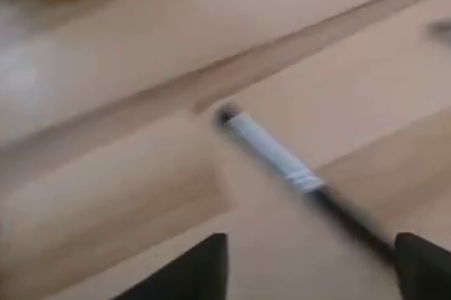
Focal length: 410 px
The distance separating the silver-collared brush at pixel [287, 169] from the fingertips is 0.044 m.
